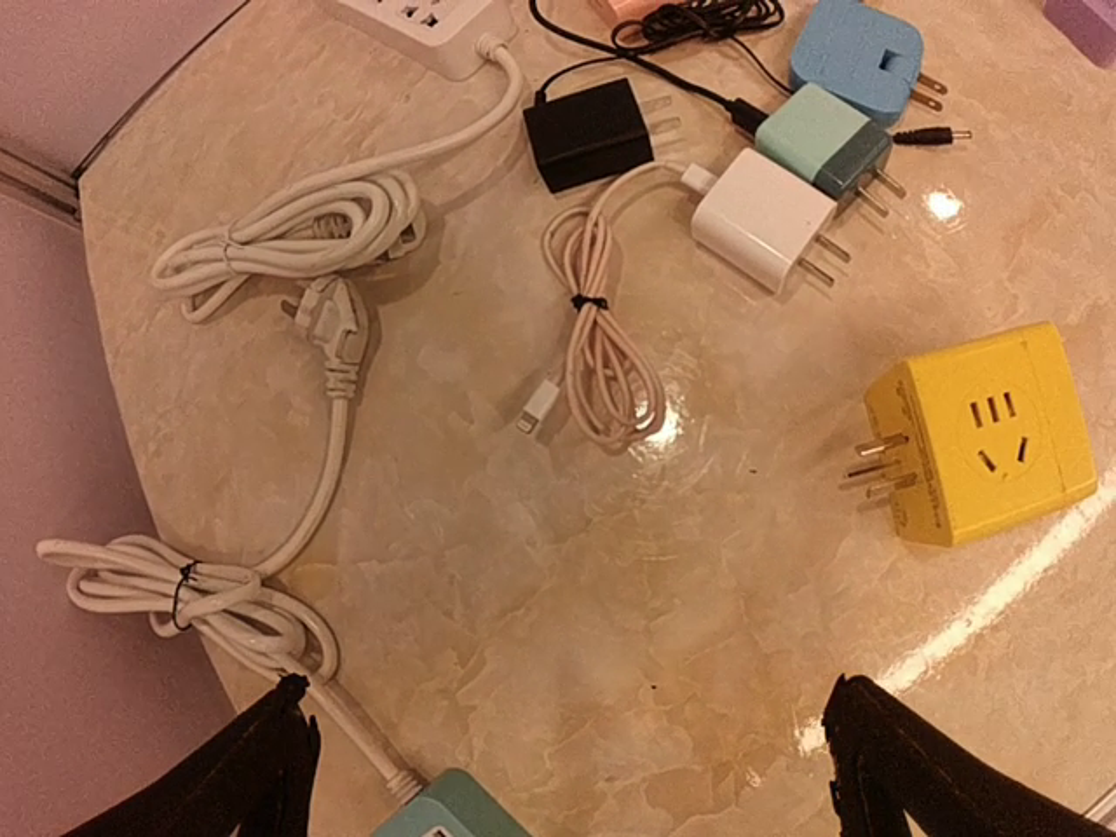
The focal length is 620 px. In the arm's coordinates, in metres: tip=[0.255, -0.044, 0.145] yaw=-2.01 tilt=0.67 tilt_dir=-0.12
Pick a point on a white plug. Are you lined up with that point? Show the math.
White plug: pixel (757, 217)
Spot straight below the gripper: (653, 612)
Offset right in the image ≈ 0.048 m
Offset up in the image ≈ 0.143 m
Image right, in the arm's axes = (cos(yaw), sin(yaw)) = (cos(-2.01), sin(-2.01)) = (-0.425, -0.905)
Image up, in the arm's axes = (-sin(yaw), cos(yaw)) = (0.905, -0.425)
Move = offset right · image right + offset up · image up = 0.048 · (-0.425, -0.905) + 0.143 · (0.905, -0.425) = (0.109, -0.104) m
Target = tip + move = (0.255, -0.044) + (0.109, -0.104) = (0.364, -0.148) m
Distance to move = √(0.109² + (-0.104)²) = 0.151 m
Lined up (within 0.02 m)? 0.151 ≥ 0.02, so no
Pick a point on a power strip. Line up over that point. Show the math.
Power strip: pixel (436, 34)
Spot straight below the gripper: (653, 612)
Offset right in the image ≈ -0.086 m
Offset up in the image ≈ 0.267 m
Image right, in the arm's axes = (cos(yaw), sin(yaw)) = (cos(-2.01), sin(-2.01)) = (-0.425, -0.905)
Image up, in the arm's axes = (-sin(yaw), cos(yaw)) = (0.905, -0.425)
Move = offset right · image right + offset up · image up = -0.086 · (-0.425, -0.905) + 0.267 · (0.905, -0.425) = (0.278, -0.036) m
Target = tip + move = (0.255, -0.044) + (0.278, -0.036) = (0.533, -0.080) m
Distance to move = √(0.278² + (-0.036)²) = 0.280 m
Lined up to begin with (within 0.02 m)? 0.280 ≥ 0.02, so no
